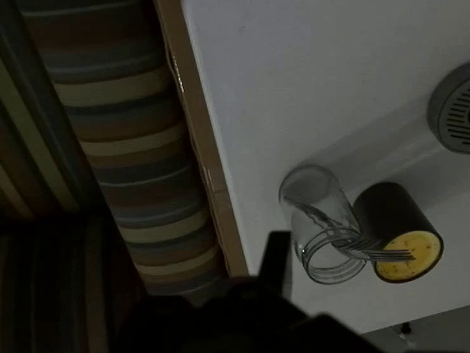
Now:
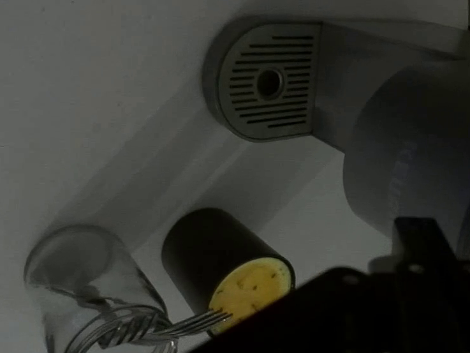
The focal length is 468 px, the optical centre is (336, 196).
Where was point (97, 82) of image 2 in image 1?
[369, 81]
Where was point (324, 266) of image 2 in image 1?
[453, 255]
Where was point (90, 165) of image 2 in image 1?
[342, 130]
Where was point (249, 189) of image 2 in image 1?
[428, 180]
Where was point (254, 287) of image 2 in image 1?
[413, 249]
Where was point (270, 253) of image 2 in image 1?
[433, 230]
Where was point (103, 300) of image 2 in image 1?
[328, 219]
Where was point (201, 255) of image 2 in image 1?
[387, 213]
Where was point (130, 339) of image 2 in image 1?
[345, 248]
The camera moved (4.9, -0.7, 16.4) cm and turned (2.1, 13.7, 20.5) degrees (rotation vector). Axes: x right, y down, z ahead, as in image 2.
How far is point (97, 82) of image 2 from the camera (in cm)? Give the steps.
Same point in image 1: (369, 81)
Lens distortion: small
With the camera's turn undone = (369, 81) rotated by (-2.1, -13.7, -20.5) degrees = (219, 112)
Shift in x = 219 - 97 = 122 px
Pixels from centre = 219 - 336 = -117 px
Depth = (focal length × move right - pixels from centre × move ahead) / shift = (468 × 4.9 - (-117) × 16.4) / 122 = (2293.2 - (-1918.8)) / 122 = 4212 / 122 = 34.5 cm
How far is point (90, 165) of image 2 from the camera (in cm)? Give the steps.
Same point in image 1: (342, 130)
Lens distortion: small
With the camera's turn undone = (342, 130) rotated by (-2.1, -13.7, -20.5) degrees = (209, 168)
Shift in x = 209 - 90 = 119 px
Pixels from centre = 209 - 336 = -127 px
Depth = (focal length × move right - pixels from centre × move ahead) / shift = (468 × 4.9 - (-127) × 16.4) / 119 = (2293.2 - (-2082.8)) / 119 = 4376 / 119 = 36.8 cm
